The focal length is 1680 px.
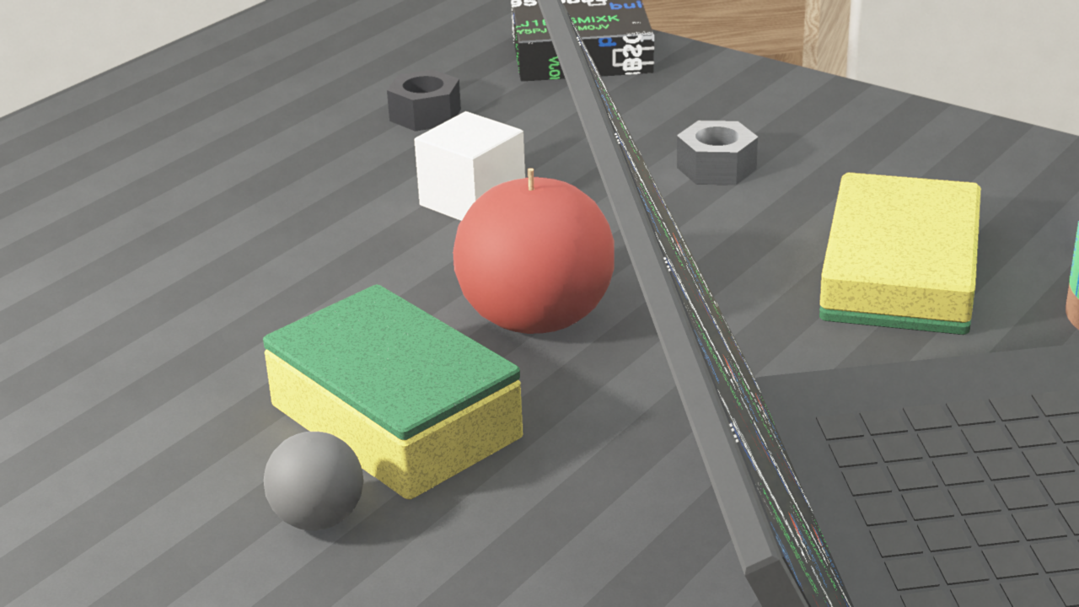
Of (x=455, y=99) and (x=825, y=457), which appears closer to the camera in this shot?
(x=825, y=457)

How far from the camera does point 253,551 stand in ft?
2.205

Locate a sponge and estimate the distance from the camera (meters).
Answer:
(395, 389), 0.701 meters

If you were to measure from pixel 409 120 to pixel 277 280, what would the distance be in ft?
0.591

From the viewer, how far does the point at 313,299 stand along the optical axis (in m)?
0.836

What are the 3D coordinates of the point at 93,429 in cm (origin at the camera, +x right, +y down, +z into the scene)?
(-19.8, 5.6, 74.7)

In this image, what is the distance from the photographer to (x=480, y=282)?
0.769 metres

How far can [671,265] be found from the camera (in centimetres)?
48.9

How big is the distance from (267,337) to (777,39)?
127.0 cm

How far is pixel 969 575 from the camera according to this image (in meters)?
0.626

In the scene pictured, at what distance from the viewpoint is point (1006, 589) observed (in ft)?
2.031

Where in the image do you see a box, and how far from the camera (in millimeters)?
[600, 29], 1048 millimeters

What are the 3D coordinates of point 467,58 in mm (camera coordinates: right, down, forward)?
(-46, -158, 1085)

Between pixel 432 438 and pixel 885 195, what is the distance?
0.295 meters

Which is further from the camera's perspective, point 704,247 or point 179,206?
point 179,206

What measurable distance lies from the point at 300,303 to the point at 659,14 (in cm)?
122.3

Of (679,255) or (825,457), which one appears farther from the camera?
(825,457)

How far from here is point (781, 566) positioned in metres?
0.355

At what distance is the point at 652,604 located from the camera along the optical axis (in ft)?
2.092
